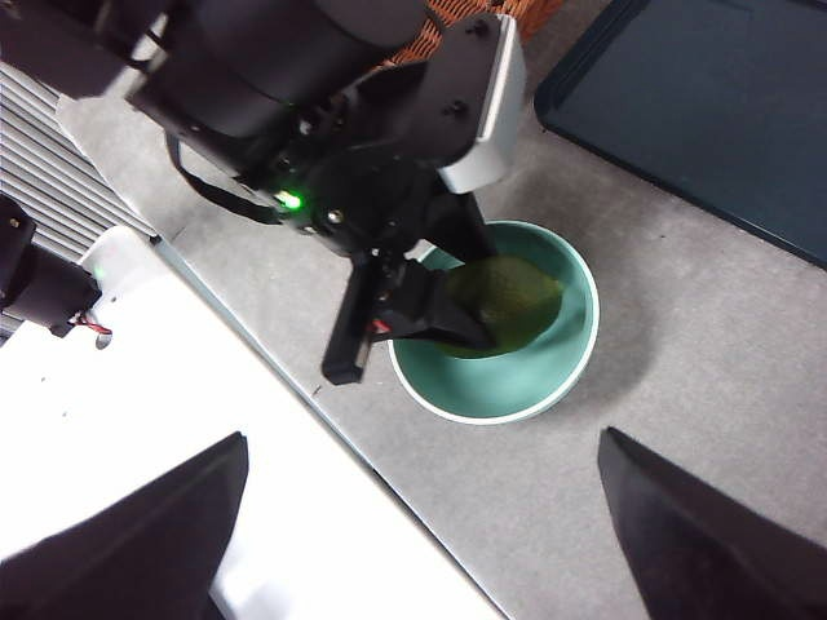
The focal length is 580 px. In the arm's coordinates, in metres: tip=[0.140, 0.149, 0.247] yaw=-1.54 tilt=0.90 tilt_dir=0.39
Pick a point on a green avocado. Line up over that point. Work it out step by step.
Green avocado: pixel (504, 291)
Going straight down, the gripper lands at: (594, 538)
Offset right in the image ~ -0.017 m
Offset up in the image ~ 0.108 m
Image right, in the arm's axes = (cos(yaw), sin(yaw)) = (cos(-1.54), sin(-1.54)) = (0.031, -1.000)
Image up, in the arm's axes = (-sin(yaw), cos(yaw)) = (1.000, 0.031)
Move = offset right * image right + offset up * image up = -0.017 * (0.031, -1.000) + 0.108 * (1.000, 0.031) = (0.107, 0.020) m
Goal = tip + move = (0.140, 0.149) + (0.107, 0.020) = (0.247, 0.169) m
Length of the move = sqrt(0.107**2 + 0.020**2) = 0.109 m
Lined up to begin with (within 0.02 m)? 0.109 >= 0.02, so no
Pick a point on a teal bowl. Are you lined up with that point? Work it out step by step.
Teal bowl: pixel (512, 386)
Going straight down, the gripper lands at: (594, 538)
Offset right in the image ~ -0.035 m
Offset up in the image ~ 0.084 m
Image right, in the arm's axes = (cos(yaw), sin(yaw)) = (cos(-1.54), sin(-1.54)) = (0.031, -1.000)
Image up, in the arm's axes = (-sin(yaw), cos(yaw)) = (1.000, 0.031)
Move = offset right * image right + offset up * image up = -0.035 * (0.031, -1.000) + 0.084 * (1.000, 0.031) = (0.083, 0.038) m
Goal = tip + move = (0.140, 0.149) + (0.083, 0.038) = (0.223, 0.187) m
Length of the move = sqrt(0.083**2 + 0.038**2) = 0.091 m
Lined up (within 0.02 m)? 0.091 >= 0.02, so no
